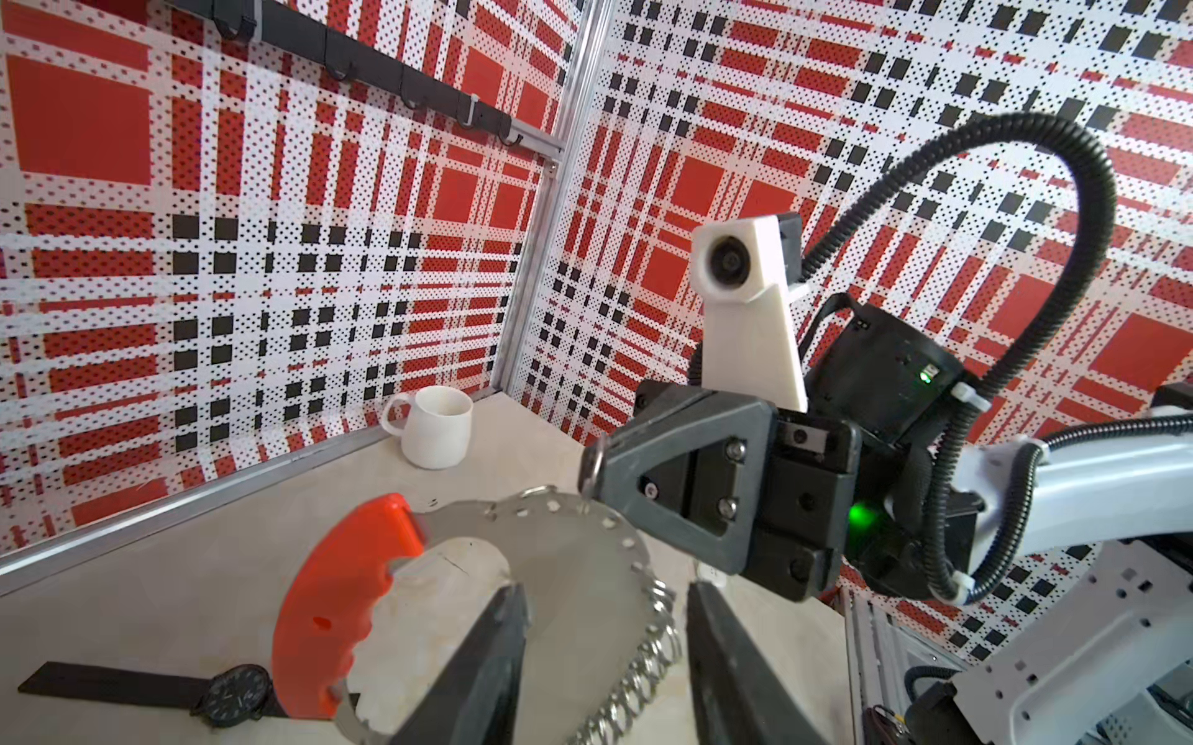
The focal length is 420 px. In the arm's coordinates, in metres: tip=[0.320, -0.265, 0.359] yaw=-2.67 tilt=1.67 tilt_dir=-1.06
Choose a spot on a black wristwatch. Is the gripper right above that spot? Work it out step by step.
Black wristwatch: pixel (226, 696)
Where the gripper would land: below the picture
Gap right in the picture ≈ -0.204 m
Gap up in the picture ≈ 0.148 m
Picture right, in the arm's axes = (cos(yaw), sin(yaw)) = (cos(-2.67), sin(-2.67)) = (-0.891, -0.454)
Picture up, in the arm's axes = (-sin(yaw), cos(yaw)) = (0.454, -0.891)
Move = gap right × picture right + gap up × picture up = -0.204 × (-0.891, -0.454) + 0.148 × (0.454, -0.891) = (0.249, -0.039) m
New position = tip + move = (0.320, -0.265) + (0.249, -0.039) = (0.569, -0.304) m
Distance to move = √(0.249² + (-0.039)²) = 0.252 m
Lined up (within 0.02 m)? 0.252 ≥ 0.02, so no
